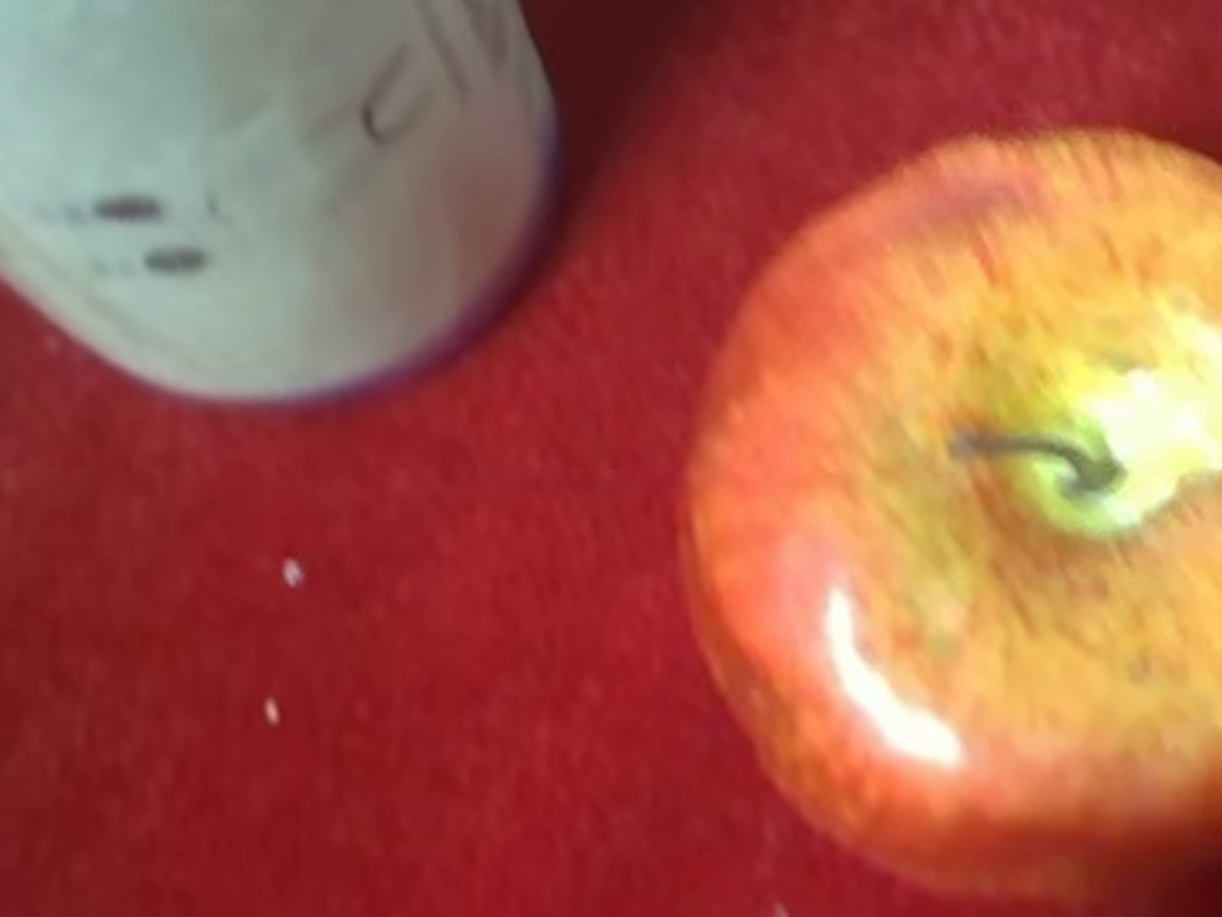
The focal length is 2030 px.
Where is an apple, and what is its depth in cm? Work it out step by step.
Location: (1062, 532)
Edges: (942, 145), (1170, 876)
Size in pixels = √((1170 - 942)² + (876 - 145)²) = 766 px
Real size ≈ 6.7 cm
Depth = focal length · real size / size in pixels = 2030 · 6.7 / 766 = 17.8 cm
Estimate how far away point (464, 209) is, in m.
0.214
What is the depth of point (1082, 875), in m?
0.179
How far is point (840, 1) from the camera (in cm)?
24.8
